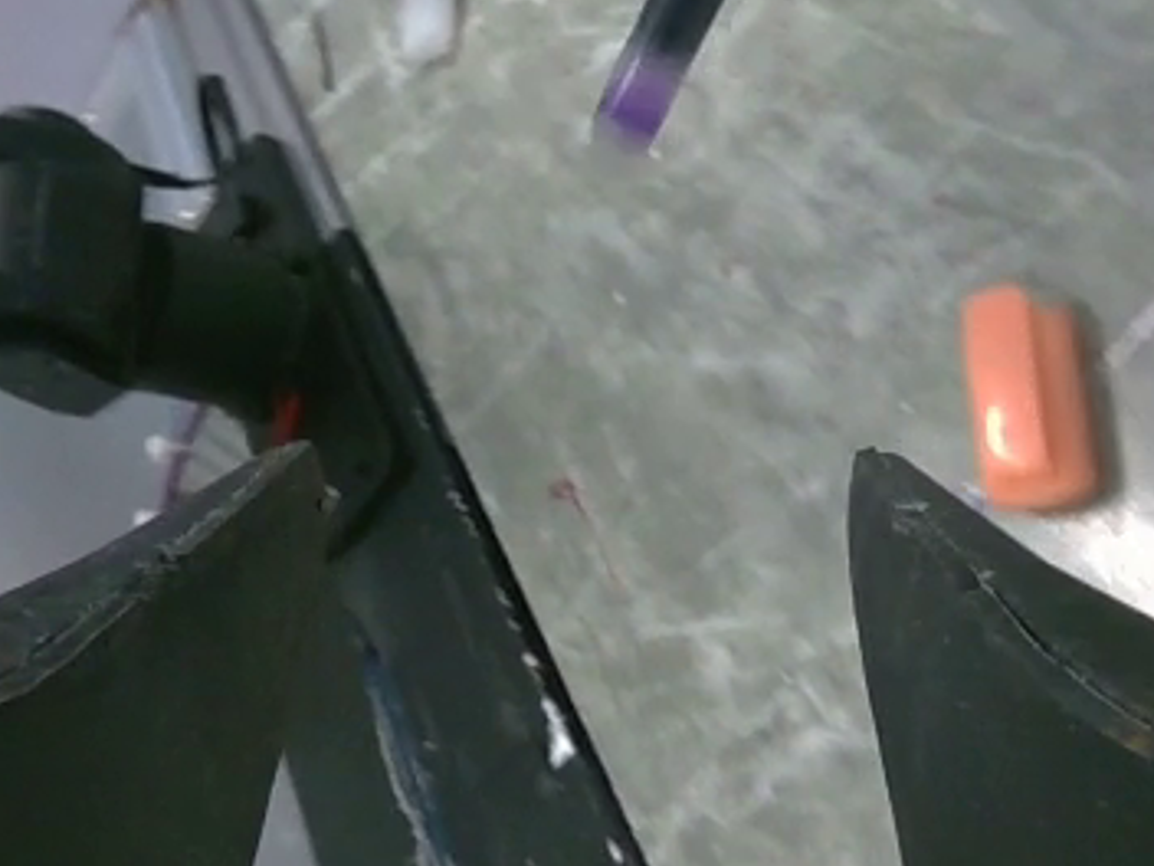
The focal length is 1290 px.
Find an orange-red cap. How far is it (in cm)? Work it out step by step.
Pixel: (1027, 398)
Edge pixels: (1015, 285), (1046, 509)
Apparent size = sqrt((1046 - 1015)**2 + (509 - 285)**2) = 226 px
Real size ~ 4.6 cm
Distance = focal length * real size / apparent size = 1290 * 4.6 / 226 = 26.3 cm
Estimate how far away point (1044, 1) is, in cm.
30.0
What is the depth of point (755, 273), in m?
0.35
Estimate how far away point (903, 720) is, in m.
0.12
